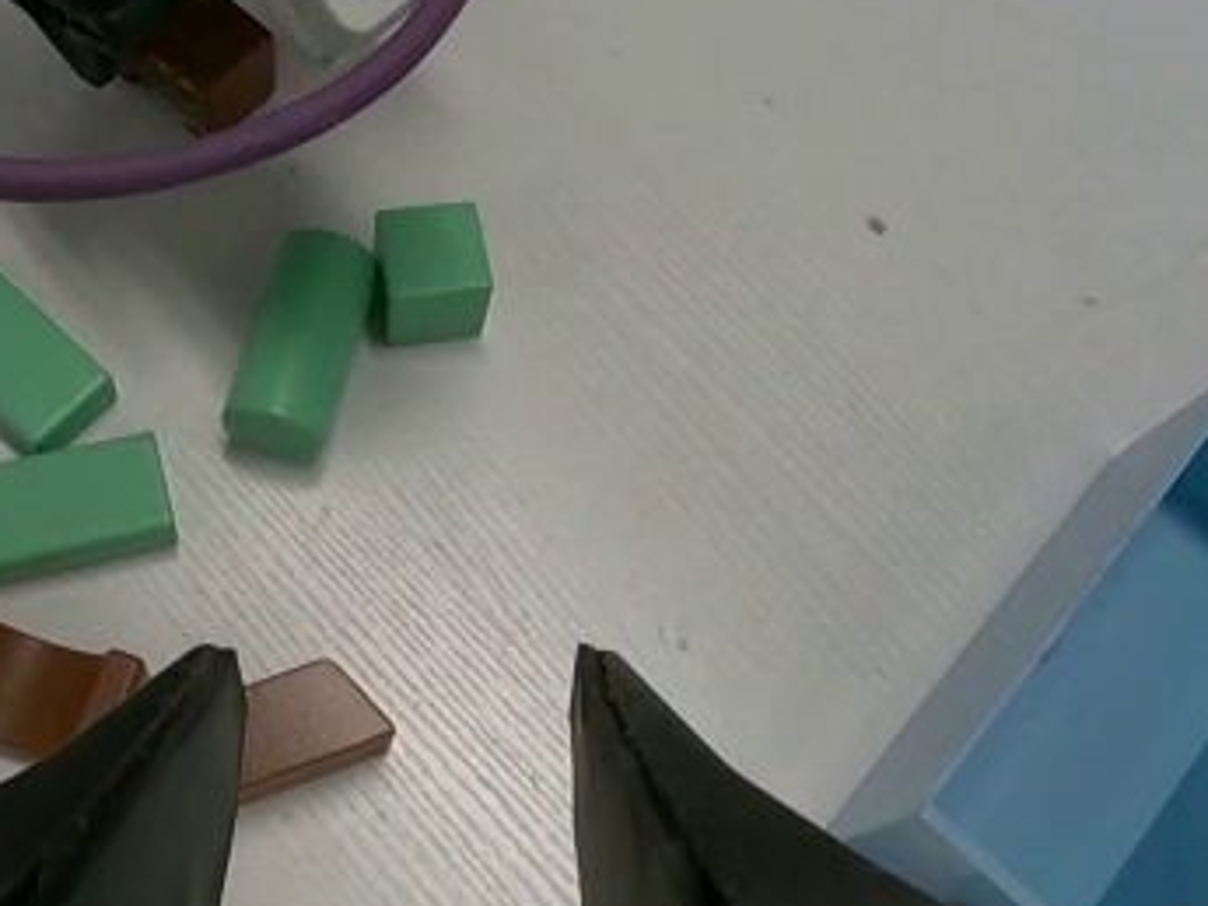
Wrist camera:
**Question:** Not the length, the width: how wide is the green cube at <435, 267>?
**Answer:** 1.2 in

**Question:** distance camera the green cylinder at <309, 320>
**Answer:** 15.0 in

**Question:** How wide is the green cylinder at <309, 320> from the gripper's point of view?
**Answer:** 1.1 in

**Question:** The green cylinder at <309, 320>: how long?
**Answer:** 2.6 in

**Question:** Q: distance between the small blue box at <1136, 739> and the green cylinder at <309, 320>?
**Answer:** 10.4 in

